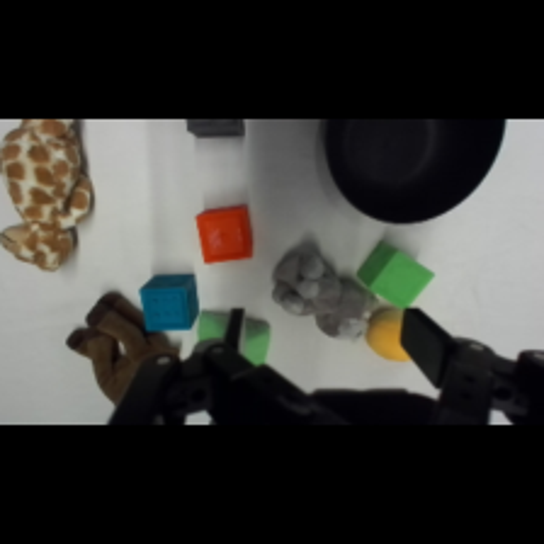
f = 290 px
Is the green cube at (387, 273) too wide to fit between gripper fingers that open to 1.3 inches?
=> yes
Across the image, toward the green cube at (387, 273), which way does the spotted plush giraffe need to go? Left or right?
=> right
To bring the spotted plush giraffe to the black bowl at (392, 171), is the motion to the right or to the left in the image?
=> right
Looking from the green cube at (387, 273) in the image, is the spotted plush giraffe up or down?
=> up
